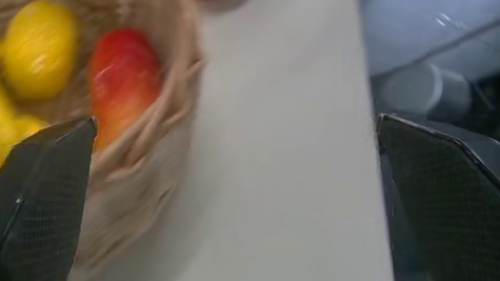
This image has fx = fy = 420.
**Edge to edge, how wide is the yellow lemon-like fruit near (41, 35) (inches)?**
About 1.7 inches.

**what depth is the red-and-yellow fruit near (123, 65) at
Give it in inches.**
Close to 10.0 inches.

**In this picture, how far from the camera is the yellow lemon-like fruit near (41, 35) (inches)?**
Maybe 10.2 inches.

